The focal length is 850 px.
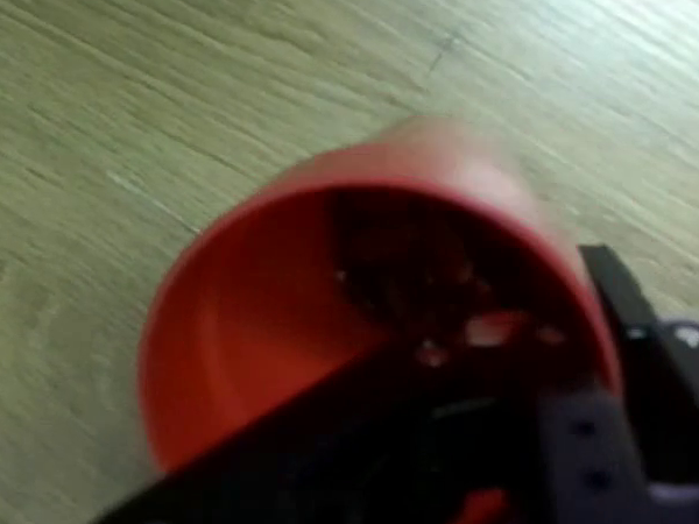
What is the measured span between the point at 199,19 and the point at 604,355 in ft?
0.513

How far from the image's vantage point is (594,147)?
0.223 m

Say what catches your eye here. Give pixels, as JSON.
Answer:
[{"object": "cup", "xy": [261, 303]}]

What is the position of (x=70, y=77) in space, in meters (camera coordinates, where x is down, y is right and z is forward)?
(-0.051, -0.077, 0.238)

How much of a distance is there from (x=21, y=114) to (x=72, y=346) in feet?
0.218

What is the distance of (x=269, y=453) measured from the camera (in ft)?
0.331

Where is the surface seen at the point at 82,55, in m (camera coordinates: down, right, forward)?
(-0.057, -0.073, 0.236)

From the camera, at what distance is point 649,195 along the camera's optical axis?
0.222 m

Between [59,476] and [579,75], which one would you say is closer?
[579,75]

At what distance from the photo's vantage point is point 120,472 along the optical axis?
250mm

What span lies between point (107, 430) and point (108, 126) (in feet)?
0.282

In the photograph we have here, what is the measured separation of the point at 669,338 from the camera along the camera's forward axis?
4.97 inches

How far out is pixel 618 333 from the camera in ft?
0.451

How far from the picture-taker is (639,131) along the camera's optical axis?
221mm

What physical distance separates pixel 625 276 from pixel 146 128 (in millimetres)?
142

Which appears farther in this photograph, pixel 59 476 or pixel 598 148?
pixel 59 476

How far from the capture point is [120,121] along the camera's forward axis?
237mm
